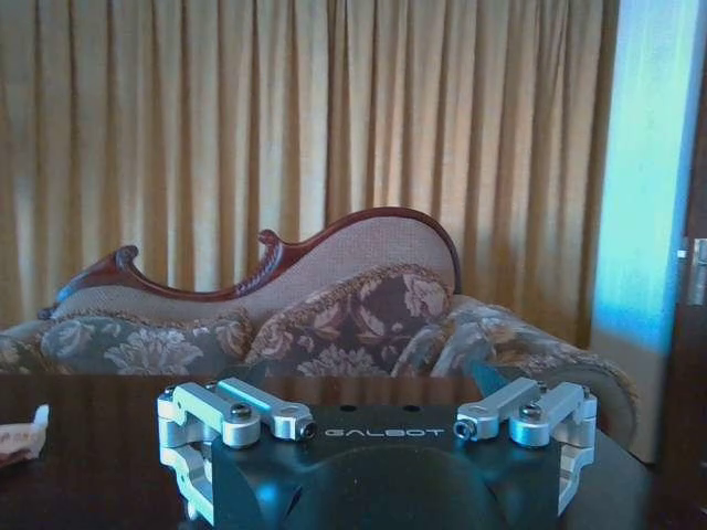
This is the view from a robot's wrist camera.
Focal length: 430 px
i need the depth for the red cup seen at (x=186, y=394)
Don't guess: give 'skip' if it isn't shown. skip
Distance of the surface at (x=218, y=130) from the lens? ~220cm.
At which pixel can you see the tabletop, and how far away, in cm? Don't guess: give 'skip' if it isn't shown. (x=109, y=464), 40cm
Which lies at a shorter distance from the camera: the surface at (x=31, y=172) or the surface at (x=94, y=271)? The surface at (x=94, y=271).
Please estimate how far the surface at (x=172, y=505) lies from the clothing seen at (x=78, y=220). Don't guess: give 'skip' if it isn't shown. skip
